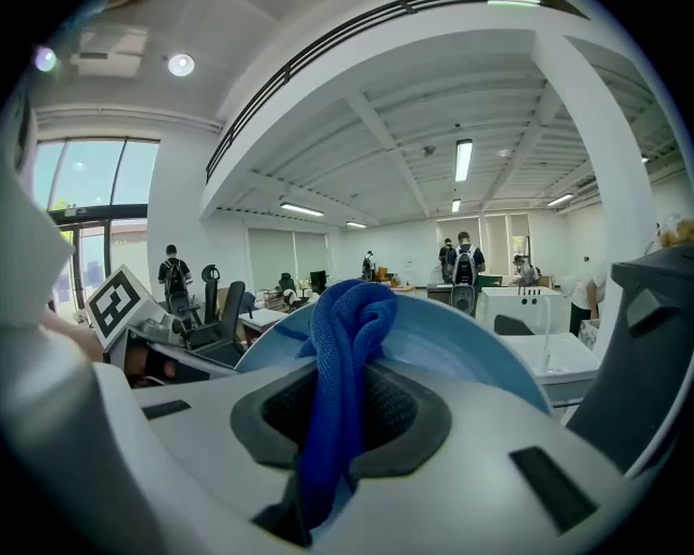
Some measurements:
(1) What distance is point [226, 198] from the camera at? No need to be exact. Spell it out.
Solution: Two hundred eighty-four centimetres.
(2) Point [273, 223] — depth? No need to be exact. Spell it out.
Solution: Four hundred fifty-one centimetres.
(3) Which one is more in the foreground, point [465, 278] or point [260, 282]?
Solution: Point [465, 278].
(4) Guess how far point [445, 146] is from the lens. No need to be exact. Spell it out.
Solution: One hundred seventy-nine centimetres.
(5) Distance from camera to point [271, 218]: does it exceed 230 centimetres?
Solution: Yes.
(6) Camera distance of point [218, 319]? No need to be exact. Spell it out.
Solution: One hundred forty-three centimetres.
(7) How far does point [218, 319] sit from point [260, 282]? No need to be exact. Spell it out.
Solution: Three hundred nine centimetres.
